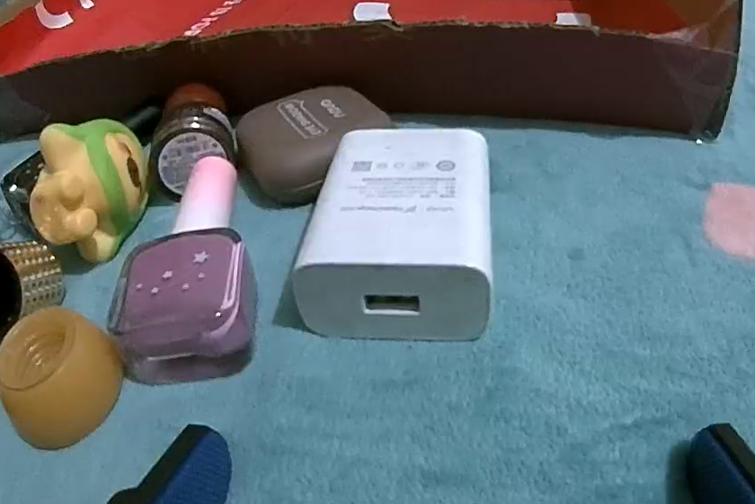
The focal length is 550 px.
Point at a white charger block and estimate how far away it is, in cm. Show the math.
Pixel: (394, 261)
Edge pixels: (305, 234), (490, 234)
Apparent size = 490 - 305 = 185 px
Physical size ~ 4.3 cm
Depth = focal length * physical size / apparent size = 550 * 4.3 / 185 = 12.8 cm
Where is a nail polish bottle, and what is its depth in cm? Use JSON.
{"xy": [184, 305], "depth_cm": 11.7}
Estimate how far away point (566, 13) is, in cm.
30.3
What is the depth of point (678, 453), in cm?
11.0
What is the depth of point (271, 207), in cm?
16.9
